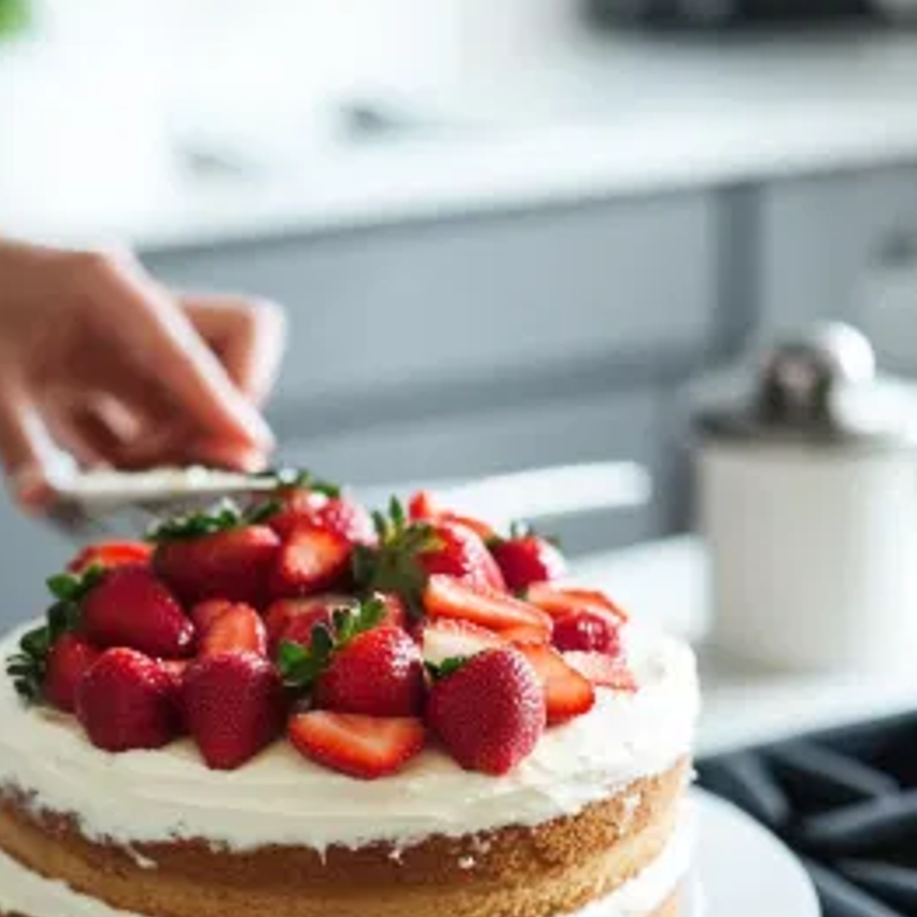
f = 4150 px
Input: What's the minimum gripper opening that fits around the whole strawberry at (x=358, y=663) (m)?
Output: 0.03 m
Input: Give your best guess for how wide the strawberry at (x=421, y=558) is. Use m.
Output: 0.03 m
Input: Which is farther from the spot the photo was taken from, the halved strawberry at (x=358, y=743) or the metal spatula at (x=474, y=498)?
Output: The metal spatula
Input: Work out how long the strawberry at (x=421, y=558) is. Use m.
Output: 0.04 m
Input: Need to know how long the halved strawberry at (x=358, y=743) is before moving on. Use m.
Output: 0.04 m
